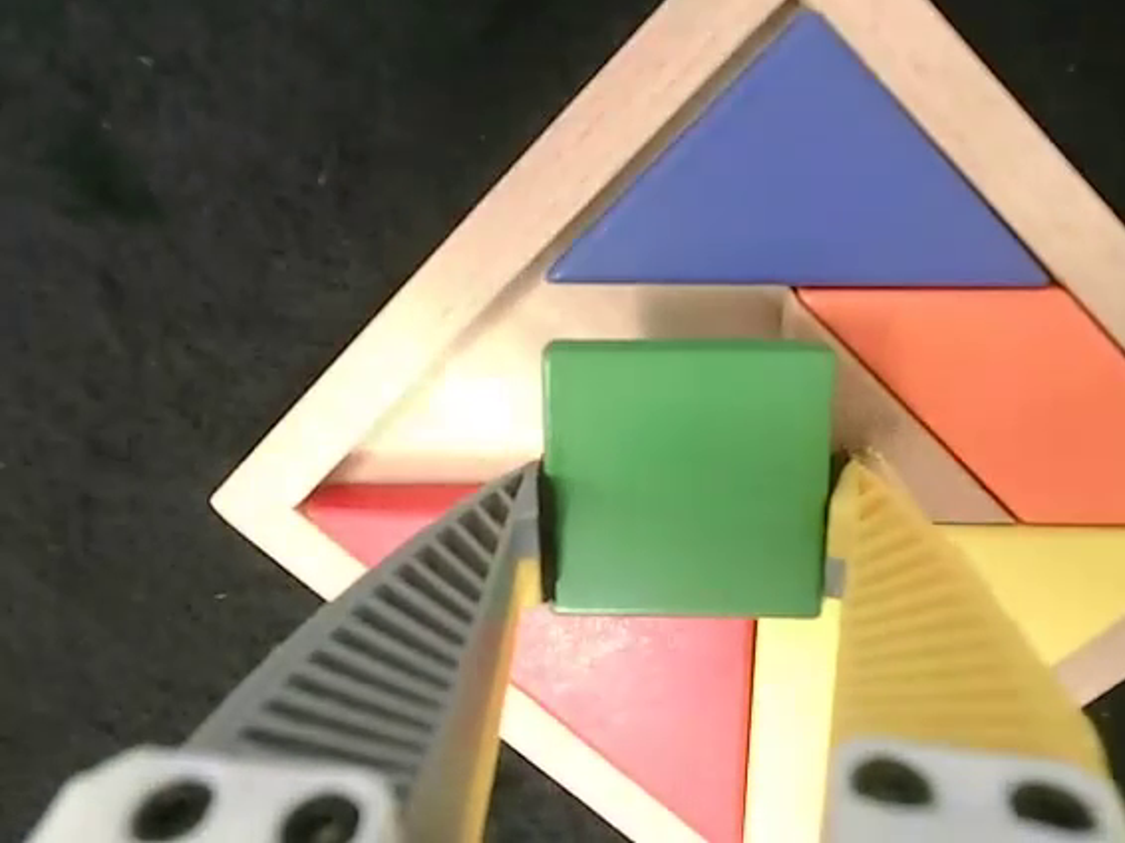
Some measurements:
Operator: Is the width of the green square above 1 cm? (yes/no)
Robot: Yes
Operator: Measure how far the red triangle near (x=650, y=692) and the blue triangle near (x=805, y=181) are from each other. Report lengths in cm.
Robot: 8.4
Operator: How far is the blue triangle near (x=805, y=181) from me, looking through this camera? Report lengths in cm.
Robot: 11.3
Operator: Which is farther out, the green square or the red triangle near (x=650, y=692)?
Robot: red triangle
